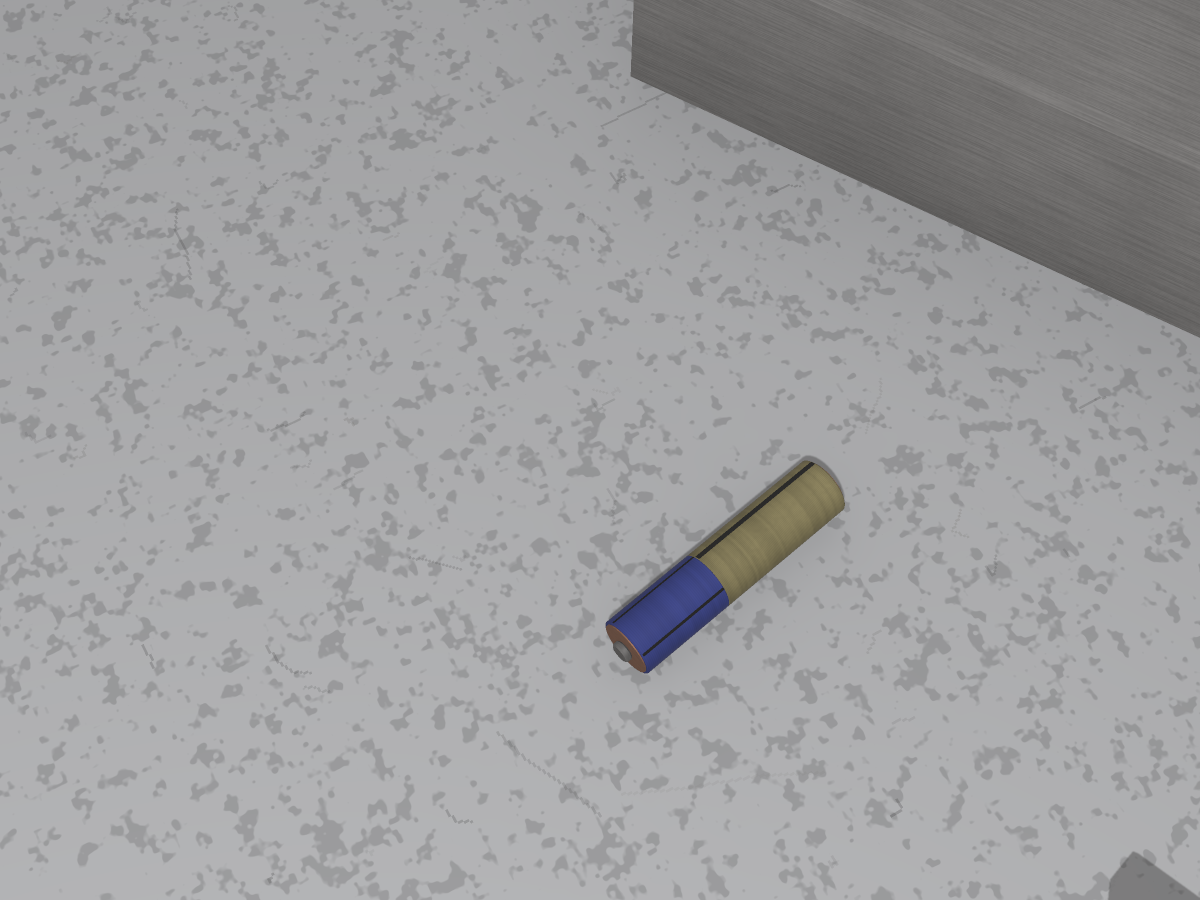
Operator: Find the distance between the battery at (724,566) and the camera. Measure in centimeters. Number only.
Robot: 27.4
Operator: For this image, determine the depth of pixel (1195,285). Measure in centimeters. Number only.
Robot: 29.4
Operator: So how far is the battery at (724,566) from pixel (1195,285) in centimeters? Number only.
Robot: 9.7
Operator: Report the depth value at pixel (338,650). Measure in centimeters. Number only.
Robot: 27.8
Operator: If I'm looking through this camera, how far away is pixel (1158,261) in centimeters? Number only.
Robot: 29.4
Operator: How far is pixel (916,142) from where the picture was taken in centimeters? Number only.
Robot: 30.2
